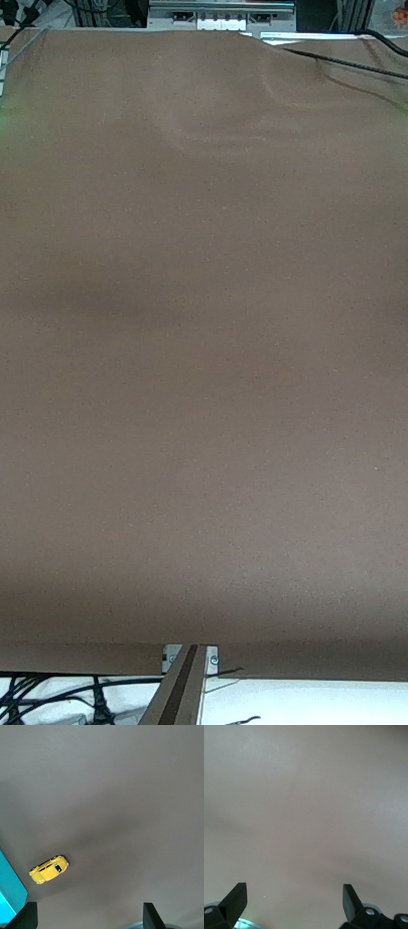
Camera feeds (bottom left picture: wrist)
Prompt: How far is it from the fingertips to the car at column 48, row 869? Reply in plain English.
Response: The straight-line distance between the gripper tips and the car at column 48, row 869 is 303 millimetres.

